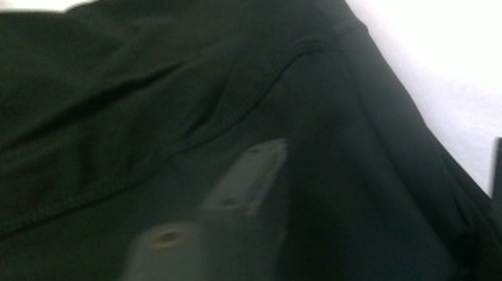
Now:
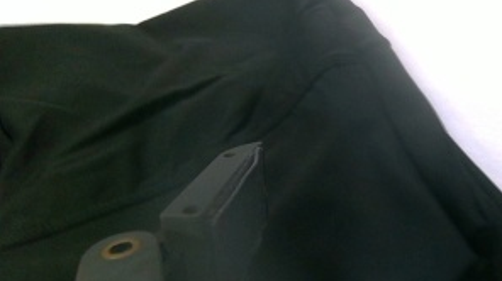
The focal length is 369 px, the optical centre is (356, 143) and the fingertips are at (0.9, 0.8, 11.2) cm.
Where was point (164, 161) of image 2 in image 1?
[116, 160]
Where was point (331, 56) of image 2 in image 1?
[303, 42]
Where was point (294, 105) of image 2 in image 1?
[262, 97]
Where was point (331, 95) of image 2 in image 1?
[302, 86]
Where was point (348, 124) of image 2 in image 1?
[322, 116]
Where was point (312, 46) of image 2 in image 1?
[284, 30]
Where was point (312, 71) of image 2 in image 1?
[282, 59]
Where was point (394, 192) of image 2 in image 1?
[370, 191]
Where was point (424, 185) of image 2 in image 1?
[403, 187]
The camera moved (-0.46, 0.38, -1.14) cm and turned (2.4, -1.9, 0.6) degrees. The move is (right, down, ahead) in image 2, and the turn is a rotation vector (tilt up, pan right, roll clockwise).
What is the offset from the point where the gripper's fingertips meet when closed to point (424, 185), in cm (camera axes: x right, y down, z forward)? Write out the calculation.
Match in image 1: (403, 187)
Lens distortion: small
Corrected for the turn = (403, 187) rotated by (-2.4, 1.9, -0.6) degrees = (416, 202)
Parallax in y = 202 - 185 = 17 px
Pixels from centre = 202 - 143 = 59 px
Depth = (focal length * move down - pixels from centre * move ahead) / parallax = (369 * 0.38 - 59 * (-1.14)) / 17 = (140.22 - (-67.26)) / 17 = 207.48 / 17 = 12.2 cm
Right of the camera = (x - centre x) * depth / focal length = (424 - 356) * 12.2 / 369 = 2.2 cm
Down from the camera = (y - centre y) * depth / focal length = (185 - 143) * 12.2 / 369 = 1.4 cm
Offset = (right, down, depth) - fingertips = (2.2, 1.4, 12.2) - (0.9, 0.8, 11.2) = (1.3, 0.6, 1.0) cm
Between the fingers? maybe
